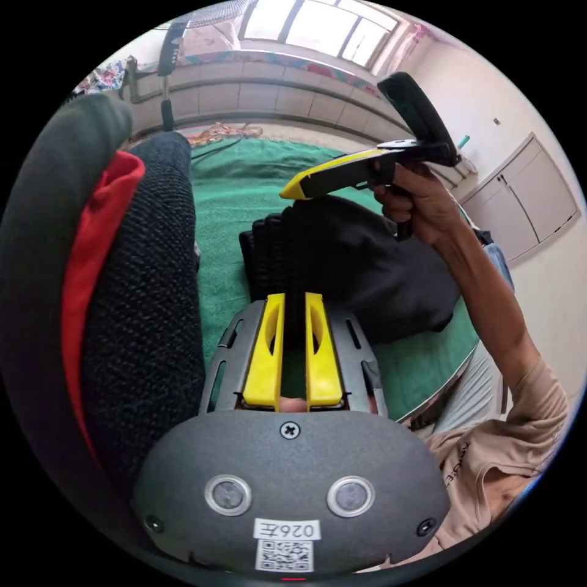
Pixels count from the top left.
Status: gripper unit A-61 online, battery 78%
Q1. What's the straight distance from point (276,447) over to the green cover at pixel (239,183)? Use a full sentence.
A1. The straight-line distance between point (276,447) and the green cover at pixel (239,183) is 58.5 cm.

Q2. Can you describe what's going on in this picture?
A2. A fisheye view from a gripper with yellow jaws shows a person holding a second yellow-tipped gripper over dark fabric on a green-covered surface.

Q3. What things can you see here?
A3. I can see two grippers with yellow tips, a person's arm, black fabric, a green cloth, something red, a window and a pale wall.

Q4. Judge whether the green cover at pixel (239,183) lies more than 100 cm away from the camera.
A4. no

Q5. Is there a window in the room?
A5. Yes, at the top.

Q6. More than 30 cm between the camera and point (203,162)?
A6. yes

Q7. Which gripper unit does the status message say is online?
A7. A-61

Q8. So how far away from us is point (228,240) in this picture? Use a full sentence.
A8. The distance between the lens and point (228,240) is 37.4 cm.

